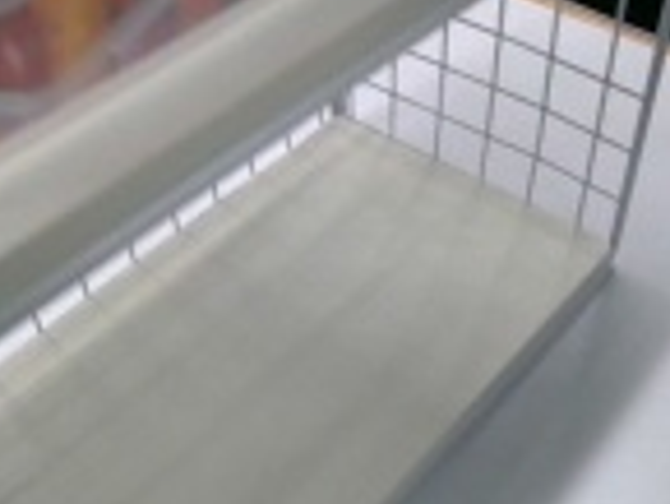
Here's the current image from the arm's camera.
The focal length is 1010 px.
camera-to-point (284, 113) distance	19.7 centimeters.
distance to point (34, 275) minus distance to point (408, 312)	-24.0 centimeters.
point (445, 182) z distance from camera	46.0 centimeters.
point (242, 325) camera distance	39.8 centimeters.
